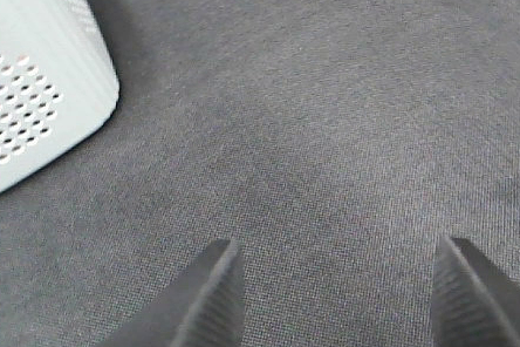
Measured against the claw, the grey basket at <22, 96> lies left.
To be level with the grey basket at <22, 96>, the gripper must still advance 9.6 inches.
